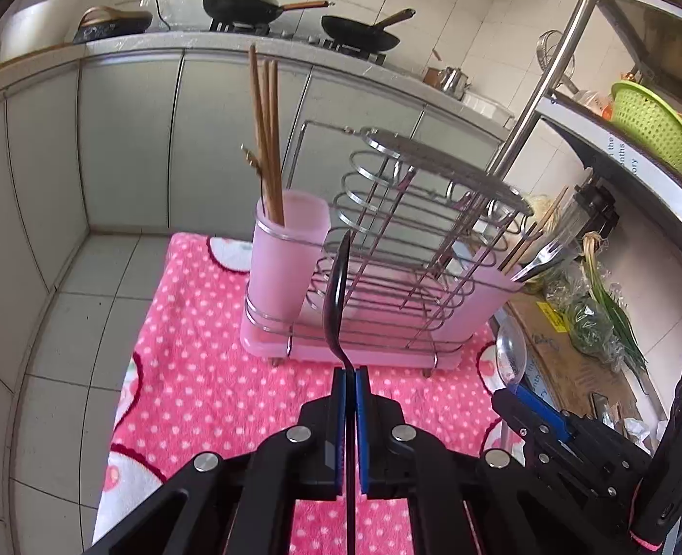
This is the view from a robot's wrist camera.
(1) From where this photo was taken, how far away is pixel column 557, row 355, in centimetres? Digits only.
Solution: 43.8
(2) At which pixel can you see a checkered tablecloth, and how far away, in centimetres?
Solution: not in view
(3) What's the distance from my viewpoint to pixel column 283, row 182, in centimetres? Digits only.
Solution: 100.8
